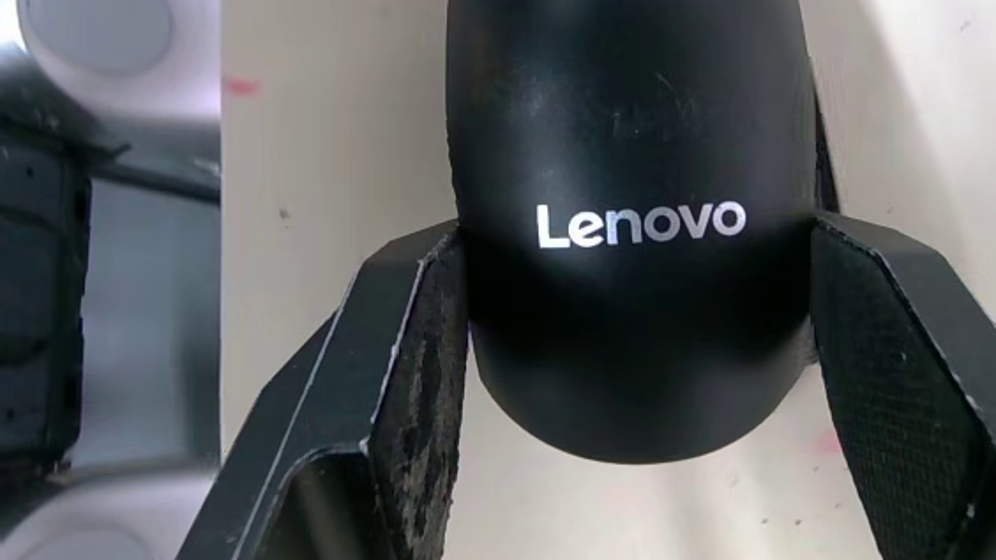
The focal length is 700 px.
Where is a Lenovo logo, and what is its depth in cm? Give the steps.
Position in the image: (622, 225)
Edge pixels: (537, 227), (744, 223)
Apparent size = sqrt((744 - 537)**2 + (227 - 223)**2) = 207 px
Actual size ~ 2.6 cm
Depth = focal length * actual size / apparent size = 700 * 2.6 / 207 = 8.8 cm
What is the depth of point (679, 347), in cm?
8.7
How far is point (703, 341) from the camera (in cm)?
8.8
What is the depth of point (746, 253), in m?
0.09
